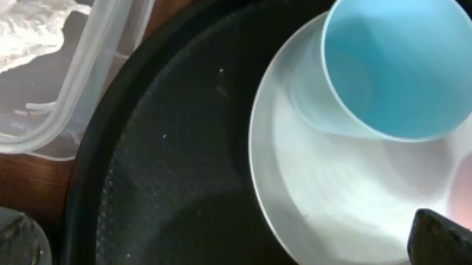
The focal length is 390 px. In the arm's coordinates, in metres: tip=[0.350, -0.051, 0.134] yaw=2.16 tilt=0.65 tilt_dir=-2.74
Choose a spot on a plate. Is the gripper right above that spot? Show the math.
Plate: pixel (342, 186)
Going straight down, the gripper lands at: (191, 194)
Error right in the picture ≈ 0.096 m
Error up in the picture ≈ 0.005 m
Picture right, in the arm's axes = (cos(yaw), sin(yaw)) = (cos(2.16), sin(2.16)) = (-0.556, 0.831)
Picture up, in the arm's axes = (-sin(yaw), cos(yaw)) = (-0.831, -0.556)
Move = error right × picture right + error up × picture up = 0.096 × (-0.556, 0.831) + 0.005 × (-0.831, -0.556) = (-0.058, 0.077) m
Goal = tip + move = (0.350, -0.051) + (-0.058, 0.077) = (0.292, 0.026) m
Length of the move = √((-0.058)² + 0.077²) = 0.096 m
Lined up (within 0.02 m)? 0.096 ≥ 0.02, so no
